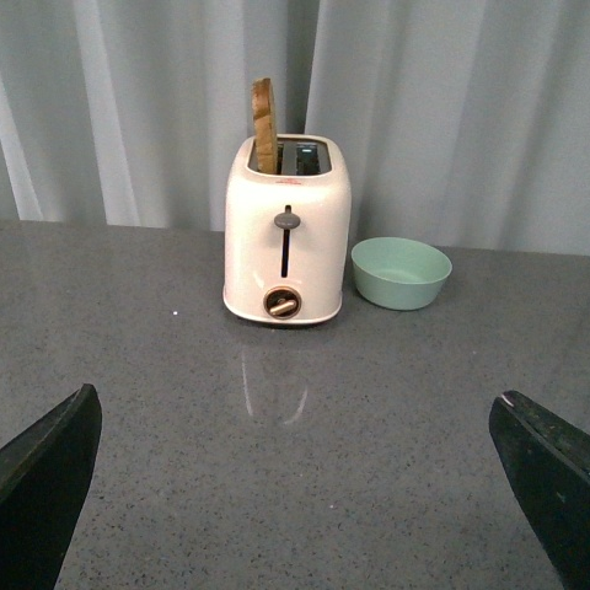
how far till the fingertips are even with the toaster 35.2 centimetres
